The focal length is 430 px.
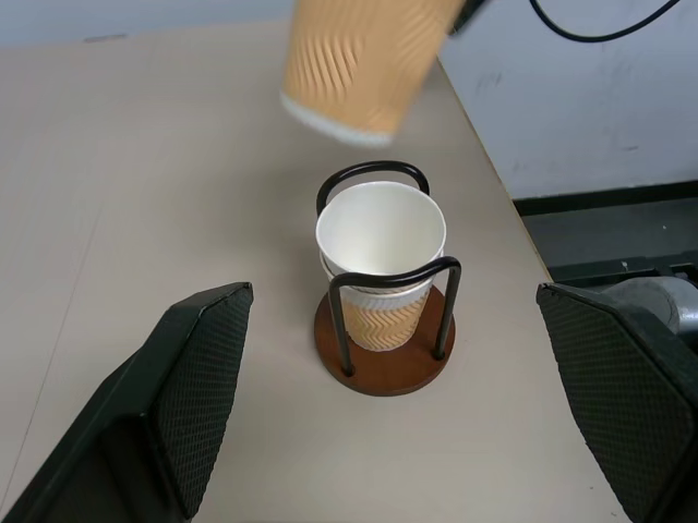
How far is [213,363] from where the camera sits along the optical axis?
0.079m

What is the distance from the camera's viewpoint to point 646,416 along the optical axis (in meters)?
0.066

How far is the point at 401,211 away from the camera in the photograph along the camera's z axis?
265mm

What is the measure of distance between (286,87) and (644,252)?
1.194 metres

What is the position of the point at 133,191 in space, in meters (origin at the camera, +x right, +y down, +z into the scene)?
(-0.217, -0.073, 0.431)

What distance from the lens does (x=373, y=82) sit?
17.9 centimetres

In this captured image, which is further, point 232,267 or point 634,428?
point 232,267

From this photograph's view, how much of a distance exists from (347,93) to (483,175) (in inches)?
10.96

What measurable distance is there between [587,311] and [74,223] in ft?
1.475

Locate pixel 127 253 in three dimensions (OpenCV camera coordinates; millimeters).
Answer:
(-198, -9, 381)

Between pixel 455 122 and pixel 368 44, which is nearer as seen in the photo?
pixel 368 44

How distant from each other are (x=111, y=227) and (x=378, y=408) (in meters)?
0.299

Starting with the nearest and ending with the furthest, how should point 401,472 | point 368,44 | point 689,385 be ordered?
1. point 689,385
2. point 368,44
3. point 401,472

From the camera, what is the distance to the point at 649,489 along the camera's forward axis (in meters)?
0.066

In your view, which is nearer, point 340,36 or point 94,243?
point 340,36

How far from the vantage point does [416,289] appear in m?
0.231

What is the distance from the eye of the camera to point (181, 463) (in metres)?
0.067

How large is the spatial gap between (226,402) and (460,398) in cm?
23.8

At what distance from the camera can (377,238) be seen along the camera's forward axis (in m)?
0.276

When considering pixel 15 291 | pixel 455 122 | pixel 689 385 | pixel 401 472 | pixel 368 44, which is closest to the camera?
pixel 689 385

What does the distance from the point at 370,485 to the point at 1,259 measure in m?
0.376

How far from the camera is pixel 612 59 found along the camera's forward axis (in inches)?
34.52

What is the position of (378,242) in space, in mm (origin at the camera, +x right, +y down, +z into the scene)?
(19, -13, 277)
